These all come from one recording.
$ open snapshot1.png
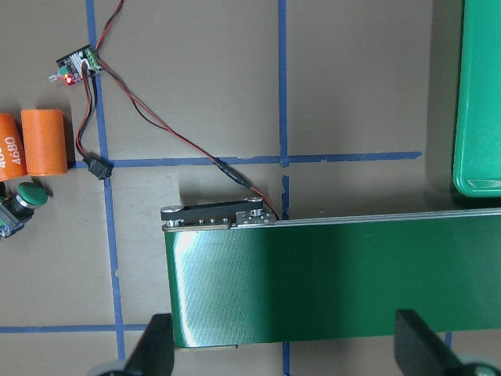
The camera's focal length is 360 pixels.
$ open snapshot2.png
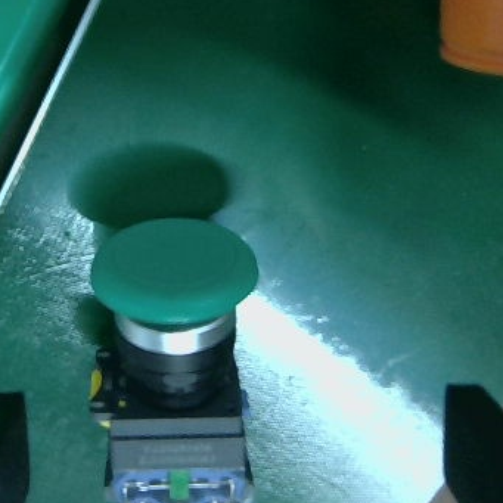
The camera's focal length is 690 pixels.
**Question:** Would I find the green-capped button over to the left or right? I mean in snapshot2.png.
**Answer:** left

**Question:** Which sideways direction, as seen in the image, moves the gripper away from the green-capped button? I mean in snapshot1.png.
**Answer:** right

